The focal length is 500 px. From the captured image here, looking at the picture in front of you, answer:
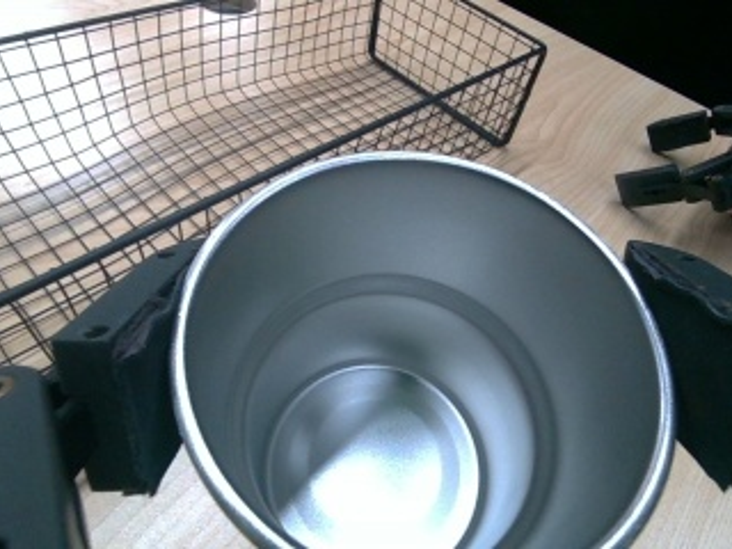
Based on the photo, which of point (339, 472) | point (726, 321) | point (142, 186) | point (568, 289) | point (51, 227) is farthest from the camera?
point (142, 186)

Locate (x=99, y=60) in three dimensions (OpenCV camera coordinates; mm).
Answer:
(-195, -157, 372)

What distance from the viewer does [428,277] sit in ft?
0.36

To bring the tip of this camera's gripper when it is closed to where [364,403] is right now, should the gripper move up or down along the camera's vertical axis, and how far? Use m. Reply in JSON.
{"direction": "down", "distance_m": 0.036}

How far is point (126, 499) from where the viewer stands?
0.19m

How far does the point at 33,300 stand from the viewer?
24.0 centimetres

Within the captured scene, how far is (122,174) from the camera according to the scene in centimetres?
29.8

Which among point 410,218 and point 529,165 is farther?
point 529,165

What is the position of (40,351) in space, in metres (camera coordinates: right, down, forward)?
(-0.144, 0.034, 0.226)

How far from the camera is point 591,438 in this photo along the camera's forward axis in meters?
0.08

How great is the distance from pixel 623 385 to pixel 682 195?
11.21 inches

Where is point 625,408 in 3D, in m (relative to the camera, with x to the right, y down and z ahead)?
(0.042, 0.022, 0.078)

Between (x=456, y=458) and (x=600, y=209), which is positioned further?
(x=600, y=209)

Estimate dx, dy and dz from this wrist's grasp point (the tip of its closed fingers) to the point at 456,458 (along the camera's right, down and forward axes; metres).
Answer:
(0.011, 0.047, 0.007)

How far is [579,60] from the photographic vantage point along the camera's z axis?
1.542ft

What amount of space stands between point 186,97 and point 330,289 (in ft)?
0.98

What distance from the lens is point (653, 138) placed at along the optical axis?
14.99 inches

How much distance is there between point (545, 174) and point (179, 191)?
246mm

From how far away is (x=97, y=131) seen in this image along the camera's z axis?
0.32m

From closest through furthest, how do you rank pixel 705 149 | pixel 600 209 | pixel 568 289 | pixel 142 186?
1. pixel 568 289
2. pixel 142 186
3. pixel 600 209
4. pixel 705 149

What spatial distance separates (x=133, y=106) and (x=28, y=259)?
136 mm

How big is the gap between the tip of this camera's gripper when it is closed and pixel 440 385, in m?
0.04

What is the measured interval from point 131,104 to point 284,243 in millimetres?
274

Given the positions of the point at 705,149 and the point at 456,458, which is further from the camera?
the point at 705,149

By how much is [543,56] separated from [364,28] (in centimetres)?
20.0

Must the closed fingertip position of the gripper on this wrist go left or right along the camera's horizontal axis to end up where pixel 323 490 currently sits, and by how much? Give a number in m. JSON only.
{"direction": "left", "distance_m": 0.019}

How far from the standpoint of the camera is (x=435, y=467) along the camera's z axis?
113 millimetres
